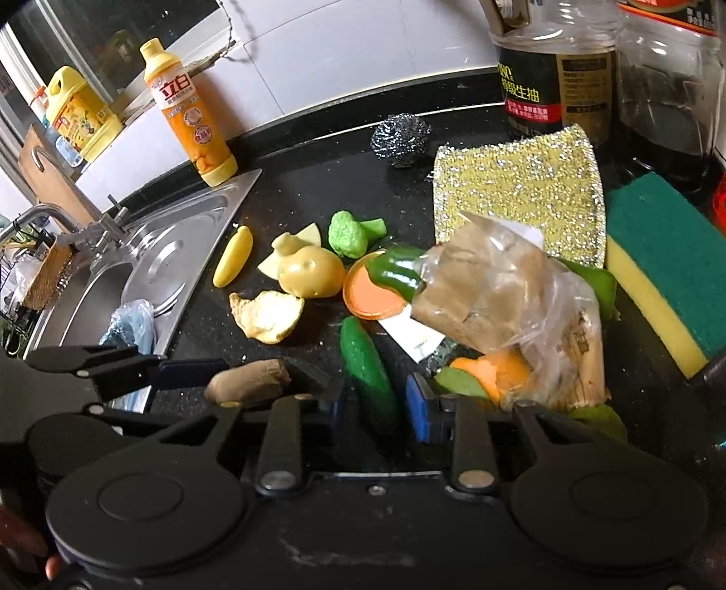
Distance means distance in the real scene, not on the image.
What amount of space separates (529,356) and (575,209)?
0.296 feet

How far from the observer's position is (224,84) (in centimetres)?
34.6

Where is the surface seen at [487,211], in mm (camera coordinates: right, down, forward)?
(65, -53, 186)

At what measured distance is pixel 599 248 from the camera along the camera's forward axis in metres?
0.156

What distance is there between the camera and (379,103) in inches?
13.41

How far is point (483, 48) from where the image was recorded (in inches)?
10.52

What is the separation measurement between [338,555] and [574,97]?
0.265m

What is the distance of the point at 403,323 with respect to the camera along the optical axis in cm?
19.5

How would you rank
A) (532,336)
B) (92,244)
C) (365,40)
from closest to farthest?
(532,336) < (365,40) < (92,244)

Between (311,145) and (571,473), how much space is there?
42.9 cm

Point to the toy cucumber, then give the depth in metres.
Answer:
[365, 368], 0.170 metres

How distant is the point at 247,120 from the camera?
0.396 meters

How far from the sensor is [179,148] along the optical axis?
45.0 cm

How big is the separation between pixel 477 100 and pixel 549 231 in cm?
23.3

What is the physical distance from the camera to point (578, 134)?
5.23 inches

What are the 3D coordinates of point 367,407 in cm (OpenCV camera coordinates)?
(-0.4, 5.2, 16.2)

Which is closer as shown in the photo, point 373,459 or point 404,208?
point 373,459

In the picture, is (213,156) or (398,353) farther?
(213,156)
